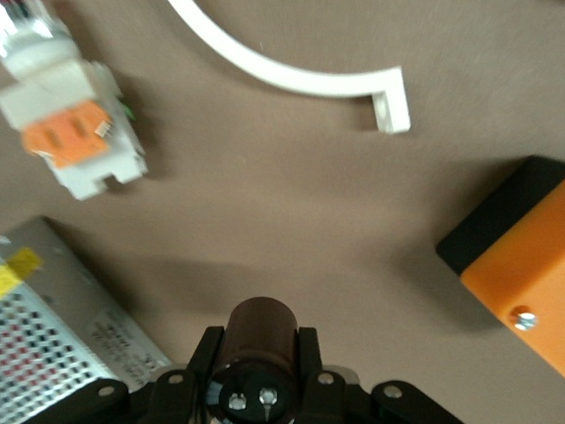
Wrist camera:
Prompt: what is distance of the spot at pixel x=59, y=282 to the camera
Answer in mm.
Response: Roughly 175mm from the viewpoint.

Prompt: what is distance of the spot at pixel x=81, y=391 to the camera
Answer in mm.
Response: Roughly 109mm from the viewpoint.

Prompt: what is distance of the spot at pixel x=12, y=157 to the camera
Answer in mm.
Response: Roughly 178mm from the viewpoint.

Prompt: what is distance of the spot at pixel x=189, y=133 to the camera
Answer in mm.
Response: Roughly 176mm from the viewpoint.

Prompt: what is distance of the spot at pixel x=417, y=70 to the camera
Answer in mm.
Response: Roughly 170mm from the viewpoint.

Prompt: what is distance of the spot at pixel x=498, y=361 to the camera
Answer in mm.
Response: Roughly 221mm from the viewpoint.

